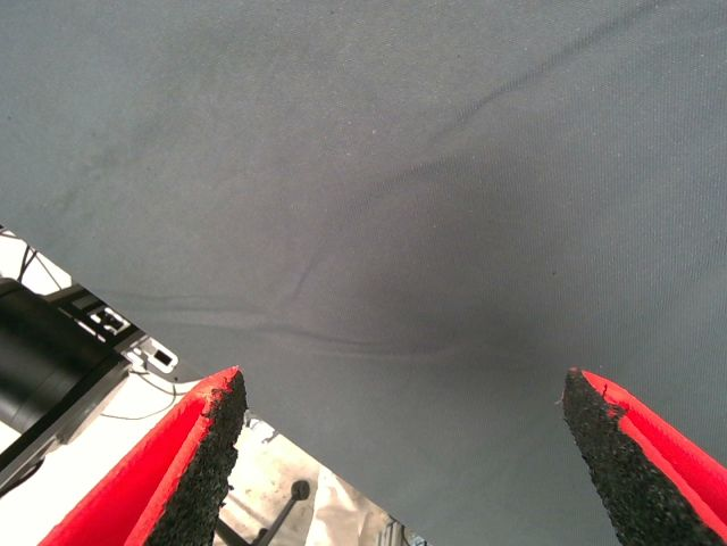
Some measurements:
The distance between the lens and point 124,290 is 24 centimetres.
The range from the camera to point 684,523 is 6 centimetres.
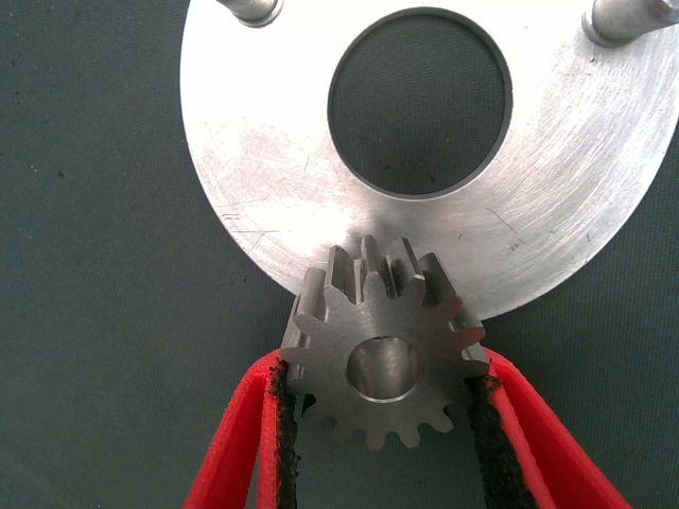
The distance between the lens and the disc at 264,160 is 12 centimetres.
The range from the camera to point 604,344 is 14 centimetres.
